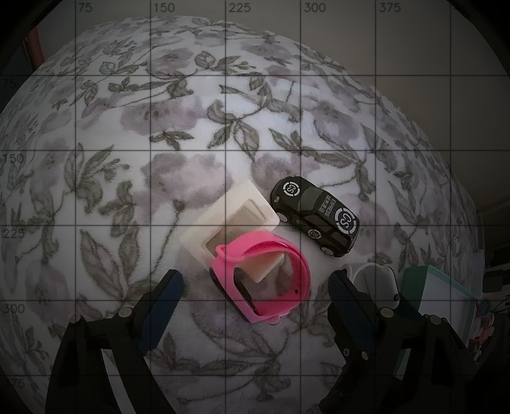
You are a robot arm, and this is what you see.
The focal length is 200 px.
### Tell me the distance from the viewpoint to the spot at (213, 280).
around 12.1 centimetres

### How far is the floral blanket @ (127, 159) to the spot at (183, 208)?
around 6.5 centimetres

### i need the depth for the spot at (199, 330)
around 11.0 centimetres

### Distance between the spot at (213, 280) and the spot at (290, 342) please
around 7.2 centimetres

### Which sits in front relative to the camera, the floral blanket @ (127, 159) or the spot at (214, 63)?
the floral blanket @ (127, 159)

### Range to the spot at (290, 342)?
around 12.0 centimetres

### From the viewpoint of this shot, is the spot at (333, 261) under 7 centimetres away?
no

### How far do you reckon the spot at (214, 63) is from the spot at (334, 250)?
around 23.8 centimetres

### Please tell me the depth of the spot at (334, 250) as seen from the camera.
around 13.4 centimetres

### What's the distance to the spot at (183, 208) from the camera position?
around 12.8 centimetres

